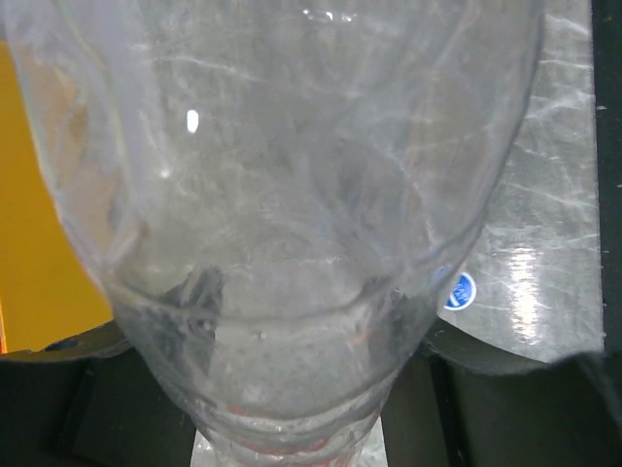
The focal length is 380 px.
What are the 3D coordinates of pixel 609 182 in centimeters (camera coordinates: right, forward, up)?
(19.8, 24.8, 3.5)

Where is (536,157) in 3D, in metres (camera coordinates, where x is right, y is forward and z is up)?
(0.155, 0.256, 0.054)

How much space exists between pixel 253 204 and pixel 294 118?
0.07 meters

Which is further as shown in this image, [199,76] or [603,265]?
[199,76]

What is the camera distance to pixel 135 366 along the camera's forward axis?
0.262 feet

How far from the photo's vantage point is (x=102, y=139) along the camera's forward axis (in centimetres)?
30.1

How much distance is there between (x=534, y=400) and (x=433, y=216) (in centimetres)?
23.4

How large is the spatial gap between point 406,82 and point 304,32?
0.278ft

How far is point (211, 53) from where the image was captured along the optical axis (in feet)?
0.97

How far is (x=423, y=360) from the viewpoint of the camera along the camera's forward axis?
0.08 meters

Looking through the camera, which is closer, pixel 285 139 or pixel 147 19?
pixel 285 139

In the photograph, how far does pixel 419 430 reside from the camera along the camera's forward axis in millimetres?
82

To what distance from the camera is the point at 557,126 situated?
252 millimetres

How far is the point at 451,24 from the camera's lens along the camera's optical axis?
0.26 metres

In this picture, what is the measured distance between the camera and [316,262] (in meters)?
0.26

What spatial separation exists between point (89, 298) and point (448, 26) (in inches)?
13.54
